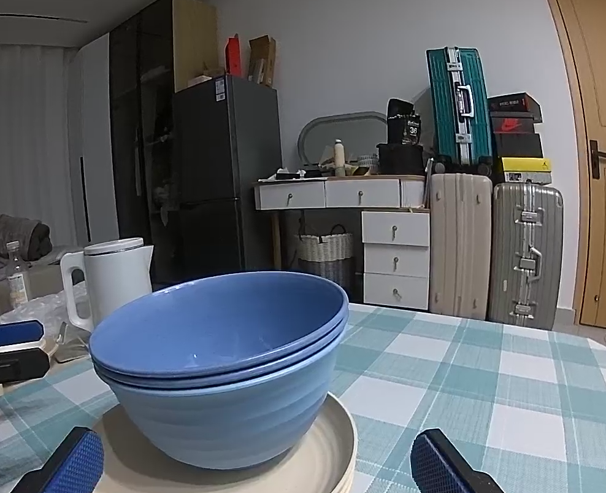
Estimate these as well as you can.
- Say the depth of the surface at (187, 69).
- 2.44 meters
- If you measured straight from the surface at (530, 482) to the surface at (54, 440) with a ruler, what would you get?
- 0.41 meters
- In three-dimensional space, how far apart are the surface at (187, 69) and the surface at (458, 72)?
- 1.83 meters
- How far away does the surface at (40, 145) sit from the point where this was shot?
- 2.70 meters
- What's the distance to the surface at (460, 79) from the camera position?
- 1.58 meters
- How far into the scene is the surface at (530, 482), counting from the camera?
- 0.20 meters
